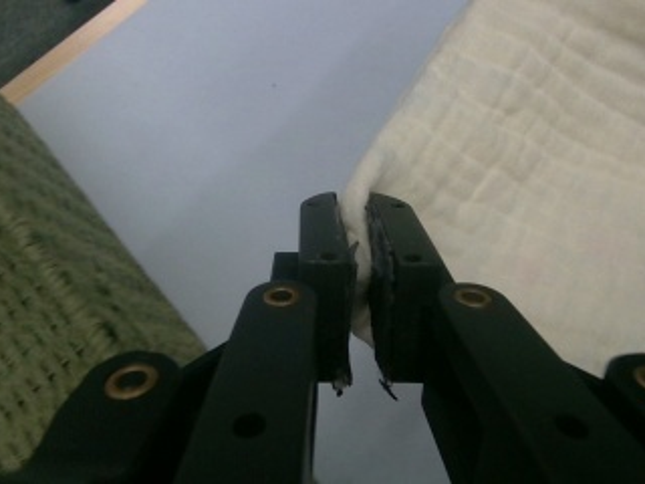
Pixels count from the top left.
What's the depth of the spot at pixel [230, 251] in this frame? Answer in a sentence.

The z-distance from the camera to the spot at pixel [230, 251] is 10.5in.

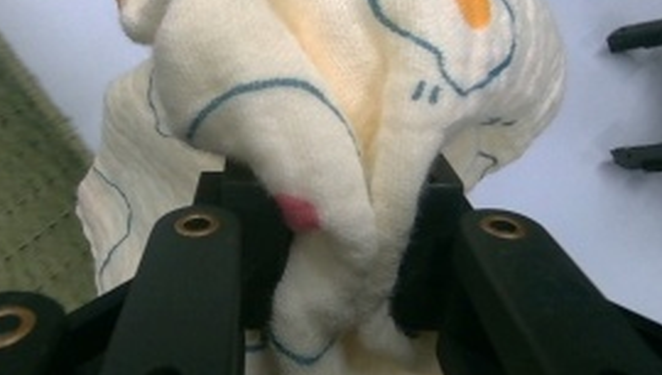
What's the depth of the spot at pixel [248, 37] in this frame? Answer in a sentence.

The z-distance from the camera to the spot at pixel [248, 37] is 3.2in.

